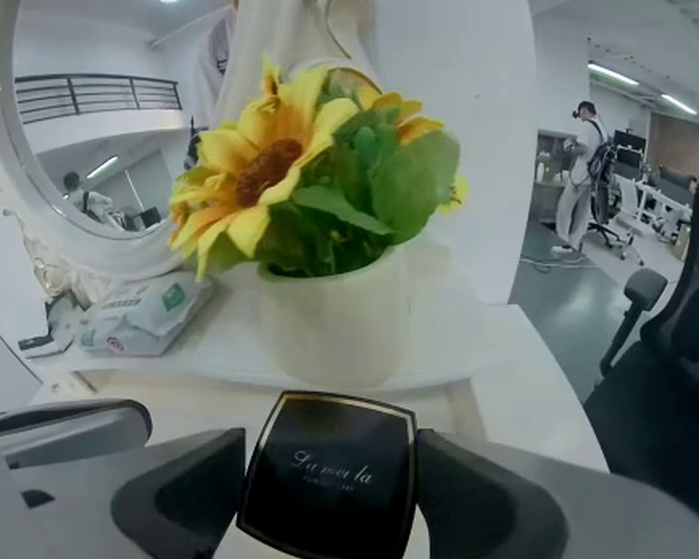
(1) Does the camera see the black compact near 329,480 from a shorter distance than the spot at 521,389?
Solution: yes
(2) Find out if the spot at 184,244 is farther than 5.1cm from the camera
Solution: yes
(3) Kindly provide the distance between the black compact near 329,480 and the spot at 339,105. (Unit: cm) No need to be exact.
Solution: 14cm
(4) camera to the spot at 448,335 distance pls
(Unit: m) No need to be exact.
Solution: 0.18m
